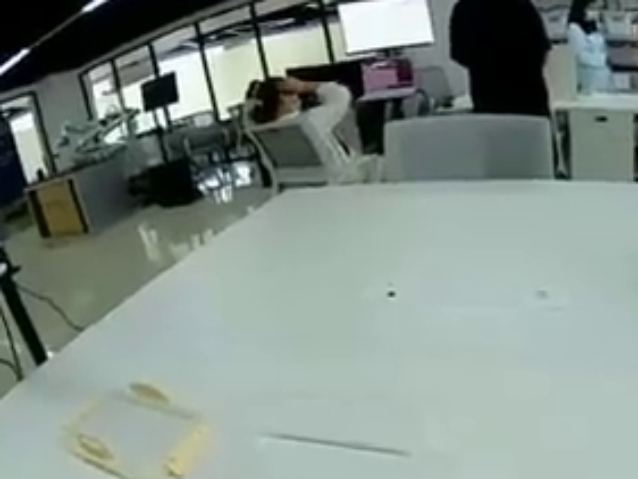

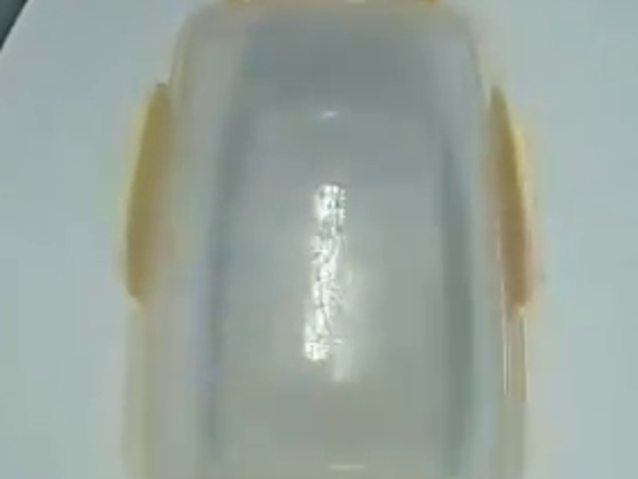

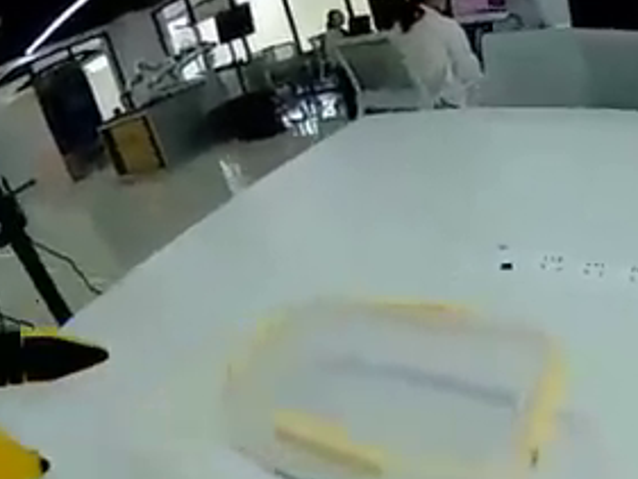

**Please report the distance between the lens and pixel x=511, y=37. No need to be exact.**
Close to 3 ft.

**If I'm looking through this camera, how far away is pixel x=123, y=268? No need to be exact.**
I'd say 9 ft.

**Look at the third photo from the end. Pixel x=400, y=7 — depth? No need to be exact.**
Its depth is about 10 ft.

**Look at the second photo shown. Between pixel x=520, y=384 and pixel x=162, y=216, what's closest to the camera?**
Pixel x=520, y=384 is closer.

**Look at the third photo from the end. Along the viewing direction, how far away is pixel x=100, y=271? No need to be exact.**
11 ft, roughly.

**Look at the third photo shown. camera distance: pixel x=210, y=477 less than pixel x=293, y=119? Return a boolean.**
True

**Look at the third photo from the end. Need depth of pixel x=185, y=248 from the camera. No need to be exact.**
Roughly 12 ft from the viewpoint.

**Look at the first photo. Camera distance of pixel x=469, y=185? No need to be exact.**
Maybe 4 ft.

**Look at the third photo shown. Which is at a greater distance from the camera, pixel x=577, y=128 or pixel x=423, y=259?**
I think pixel x=577, y=128.

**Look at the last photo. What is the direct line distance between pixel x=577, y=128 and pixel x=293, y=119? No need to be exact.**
Roughly 15 ft.

